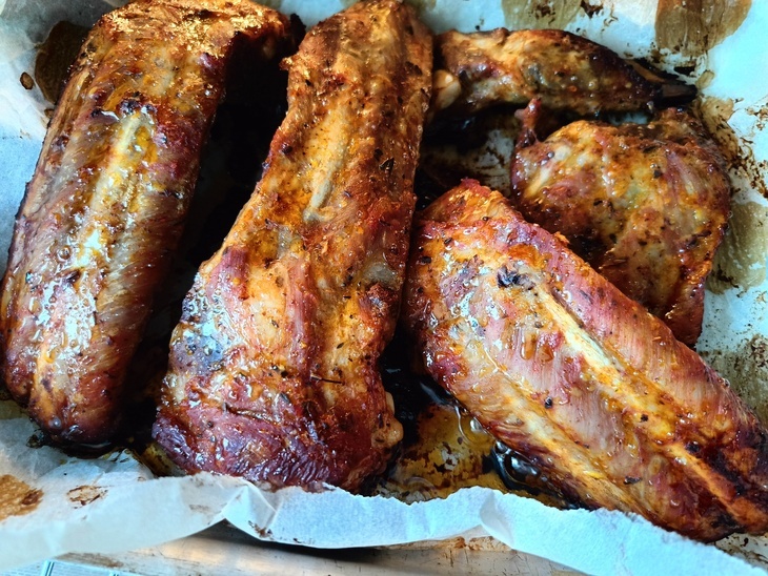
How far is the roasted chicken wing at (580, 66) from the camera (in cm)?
31.5
